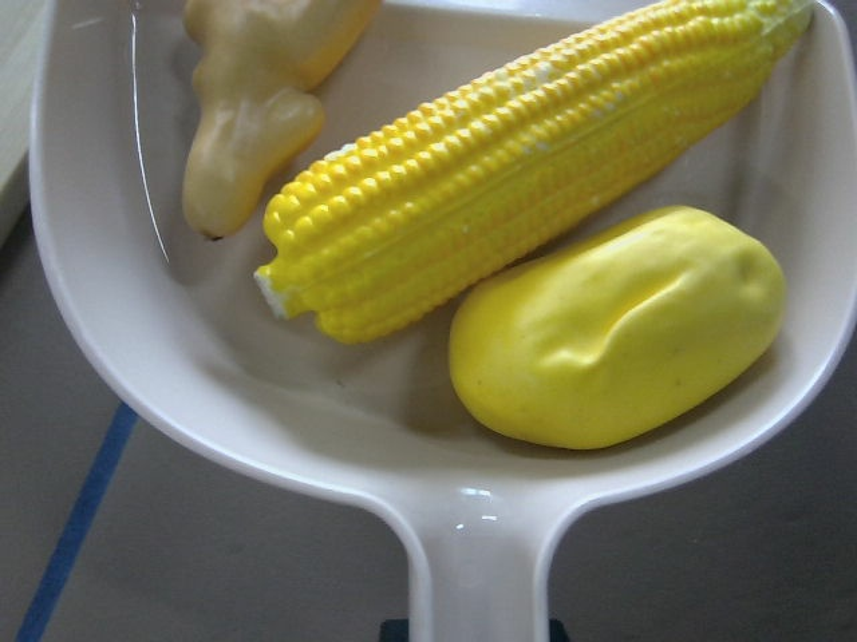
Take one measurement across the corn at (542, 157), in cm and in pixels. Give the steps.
Physical size ≈ 4.6 cm
Edge pixels: (496, 70), (577, 222)
Size in pixels = √((577 − 496)² + (222 − 70)²) = 172 px
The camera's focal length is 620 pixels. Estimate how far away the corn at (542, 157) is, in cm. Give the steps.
Distance from the camera = focal length × physical size / size in pixels = 620 × 4.6 / 172 = 16.6 cm
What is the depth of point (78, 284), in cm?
16.1
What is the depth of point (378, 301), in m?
0.16
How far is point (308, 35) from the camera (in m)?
0.19
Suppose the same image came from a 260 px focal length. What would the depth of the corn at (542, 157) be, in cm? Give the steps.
Distance from the camera = focal length × physical size / size in pixels = 260 × 4.6 / 172 = 7.0 cm
